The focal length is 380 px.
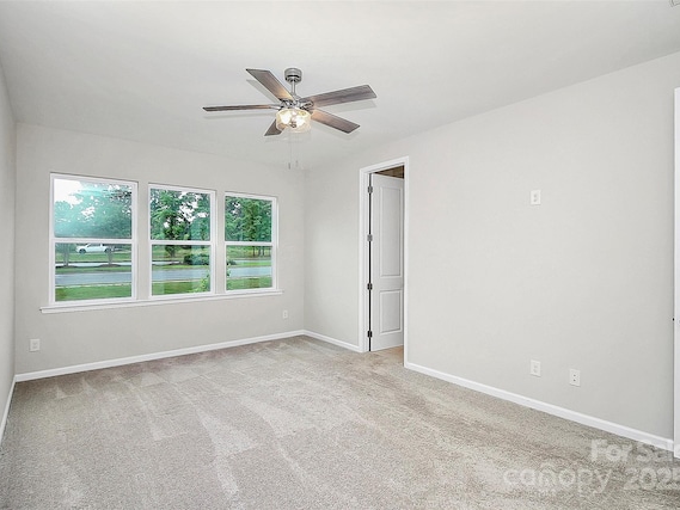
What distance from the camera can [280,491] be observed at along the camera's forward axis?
6.87ft

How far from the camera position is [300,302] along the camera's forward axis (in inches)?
237

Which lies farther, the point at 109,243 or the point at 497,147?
the point at 109,243

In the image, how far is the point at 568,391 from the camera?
120 inches

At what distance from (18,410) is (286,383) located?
2.25 m

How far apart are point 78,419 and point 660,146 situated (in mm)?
4734

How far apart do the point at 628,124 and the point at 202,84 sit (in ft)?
10.4

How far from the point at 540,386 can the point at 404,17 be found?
298 centimetres

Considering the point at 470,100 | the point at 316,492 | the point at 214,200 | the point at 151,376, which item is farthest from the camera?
the point at 214,200

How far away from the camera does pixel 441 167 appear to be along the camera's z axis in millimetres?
3975

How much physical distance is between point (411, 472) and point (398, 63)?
2.69 metres

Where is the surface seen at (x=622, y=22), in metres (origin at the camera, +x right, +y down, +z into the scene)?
(1.63, -1.35, 2.21)

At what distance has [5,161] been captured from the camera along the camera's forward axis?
2.97 metres

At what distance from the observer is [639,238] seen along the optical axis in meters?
2.69

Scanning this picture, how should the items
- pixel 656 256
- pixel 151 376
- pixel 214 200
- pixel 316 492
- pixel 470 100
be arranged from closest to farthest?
pixel 316 492, pixel 656 256, pixel 470 100, pixel 151 376, pixel 214 200

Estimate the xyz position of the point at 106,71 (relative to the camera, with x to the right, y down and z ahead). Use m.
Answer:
(-1.71, -1.34, 2.71)

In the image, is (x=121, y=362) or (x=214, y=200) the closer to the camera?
(x=121, y=362)

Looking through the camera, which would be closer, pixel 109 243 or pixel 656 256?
pixel 656 256

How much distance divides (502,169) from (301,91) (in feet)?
6.29

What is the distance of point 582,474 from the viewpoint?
2.27 m

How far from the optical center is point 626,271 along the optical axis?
2.75m

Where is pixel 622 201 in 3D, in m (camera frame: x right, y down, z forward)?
(2.04, -0.39, 2.77)

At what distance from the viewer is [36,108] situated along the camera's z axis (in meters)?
3.39
